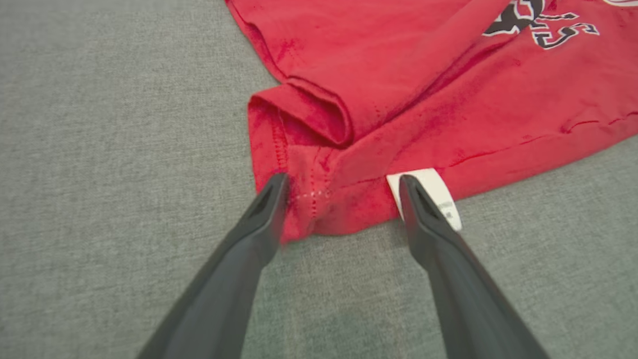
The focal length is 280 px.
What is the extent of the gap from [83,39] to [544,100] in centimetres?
29.9

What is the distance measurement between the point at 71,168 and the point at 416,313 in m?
0.168

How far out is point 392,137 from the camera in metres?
0.122

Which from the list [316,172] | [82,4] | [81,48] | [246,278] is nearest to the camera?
[246,278]

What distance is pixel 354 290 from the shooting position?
4.54 inches

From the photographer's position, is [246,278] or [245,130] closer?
[246,278]

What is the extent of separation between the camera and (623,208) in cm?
14.2

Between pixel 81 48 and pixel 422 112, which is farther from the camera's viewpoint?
pixel 81 48

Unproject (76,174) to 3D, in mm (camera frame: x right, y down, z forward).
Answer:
(-112, -2, 129)

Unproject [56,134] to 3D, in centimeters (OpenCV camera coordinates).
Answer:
(-13.1, -2.2, 13.8)

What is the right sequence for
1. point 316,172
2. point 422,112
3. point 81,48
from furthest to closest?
point 81,48
point 422,112
point 316,172

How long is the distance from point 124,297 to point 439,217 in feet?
0.392

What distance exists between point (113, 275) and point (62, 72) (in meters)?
0.129

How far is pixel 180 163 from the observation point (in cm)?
13.4

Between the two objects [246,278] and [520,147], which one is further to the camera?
[520,147]

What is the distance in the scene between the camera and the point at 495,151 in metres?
0.142

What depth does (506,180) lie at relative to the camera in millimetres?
137

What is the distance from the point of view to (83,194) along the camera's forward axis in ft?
0.410

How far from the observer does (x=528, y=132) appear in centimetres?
15.2

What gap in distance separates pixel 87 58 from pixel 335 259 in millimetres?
187

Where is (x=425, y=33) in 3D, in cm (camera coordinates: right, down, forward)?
(7.7, -10.6, 19.0)

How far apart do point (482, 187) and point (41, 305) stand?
0.196 metres

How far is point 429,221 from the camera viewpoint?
82 millimetres
